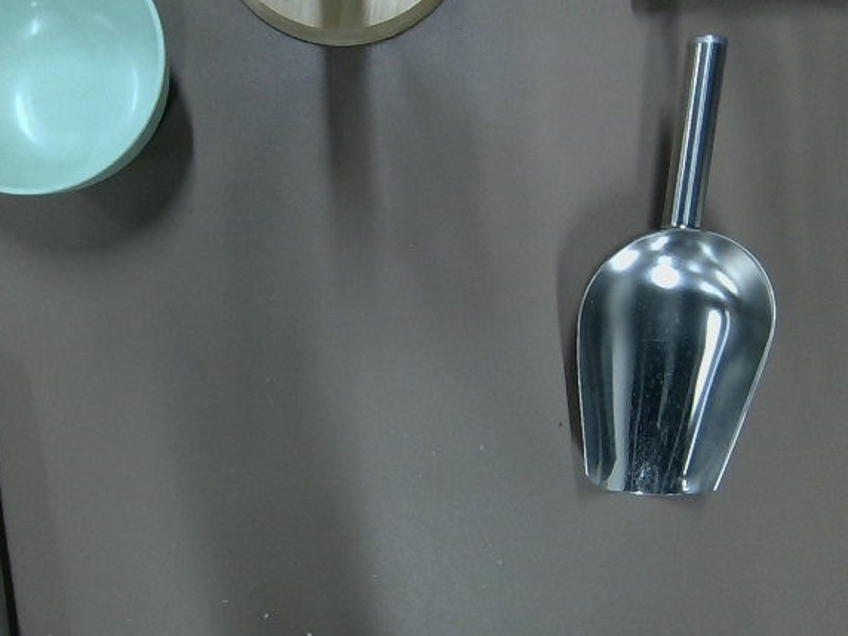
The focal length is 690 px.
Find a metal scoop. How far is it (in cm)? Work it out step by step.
Location: (673, 363)
Opposite edges: (620, 249), (774, 300)
Apparent size = √((774 - 620)² + (300 - 249)²) = 162 px
Physical size ≈ 7.9 cm
Depth = focal length · physical size / apparent size = 690 · 7.9 / 162 = 33.6 cm
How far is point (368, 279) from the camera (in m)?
0.39
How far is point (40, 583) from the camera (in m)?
0.39
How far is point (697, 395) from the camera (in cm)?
35.0
